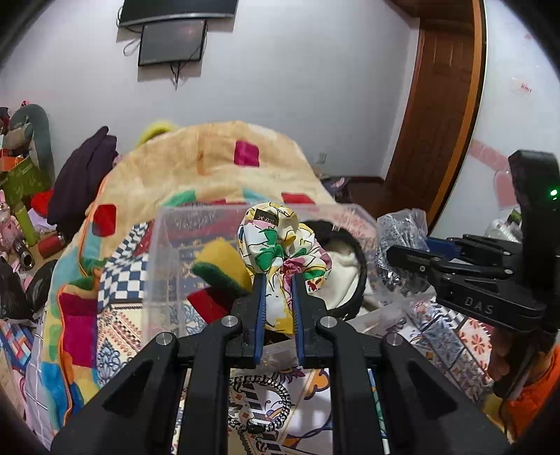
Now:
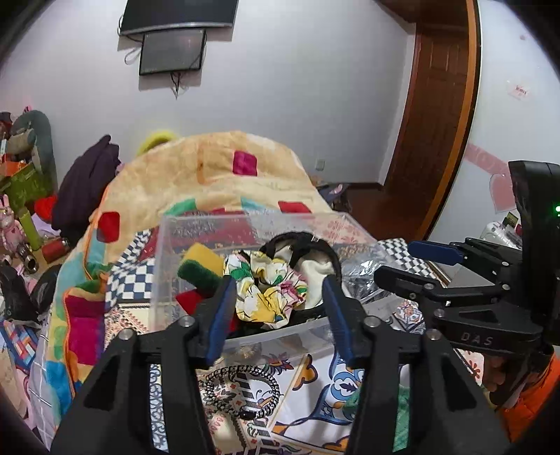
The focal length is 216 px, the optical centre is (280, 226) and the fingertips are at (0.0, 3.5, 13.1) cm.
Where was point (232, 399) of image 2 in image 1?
[238, 411]
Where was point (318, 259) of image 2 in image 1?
[341, 250]
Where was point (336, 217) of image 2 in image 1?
[342, 210]
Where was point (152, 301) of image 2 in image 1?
[144, 302]
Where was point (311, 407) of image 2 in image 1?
[324, 417]
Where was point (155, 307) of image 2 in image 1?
[149, 308]
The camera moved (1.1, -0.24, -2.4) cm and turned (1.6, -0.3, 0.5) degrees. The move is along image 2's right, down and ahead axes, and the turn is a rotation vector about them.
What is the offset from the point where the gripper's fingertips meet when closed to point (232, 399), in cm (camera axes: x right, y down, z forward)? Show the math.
Same point in image 1: (238, 411)
Lens distortion: too large to triangulate
Depth by eye ≈ 14.1 cm
Right of the camera ≈ -4.3 cm
Down from the camera ≈ 15.3 cm
From the fingertips = (right, down, depth) - fingertips = (-4.3, 15.3, 14.1) - (0.0, 3.5, 13.1) = (-4.3, 11.8, 1.0) cm
Between the fingers? no
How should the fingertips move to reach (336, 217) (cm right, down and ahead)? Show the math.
Same point in image 1: (342, 210)
Lens distortion: small
With the camera's turn undone = (342, 210) rotated by (-1.6, 0.3, -0.5) degrees = (343, 215)
Parallax in x = 343 - 336 = 7 px, too small to triangulate
Depth by eye ≈ 31.4 cm
Right of the camera ≈ 8.4 cm
Down from the camera ≈ -1.3 cm
From the fingertips = (right, down, depth) - fingertips = (8.4, -1.3, 31.4) - (0.0, 3.5, 13.1) = (8.4, -4.8, 18.3) cm
Between the fingers? no
